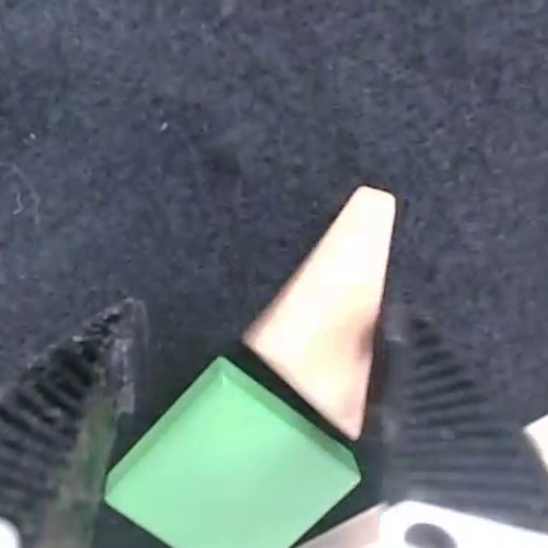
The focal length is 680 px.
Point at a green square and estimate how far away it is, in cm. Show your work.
Position in the image: (229, 459)
Edge pixels: (163, 415), (296, 540)
Apparent size = sqrt((296 - 163)^2 + (540 - 415)^2) = 183 px
Physical size ≈ 3.4 cm
Distance = focal length * physical size / apparent size = 680 * 3.4 / 183 = 12.6 cm
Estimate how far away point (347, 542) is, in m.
0.142
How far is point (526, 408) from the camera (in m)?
0.143
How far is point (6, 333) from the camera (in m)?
0.137
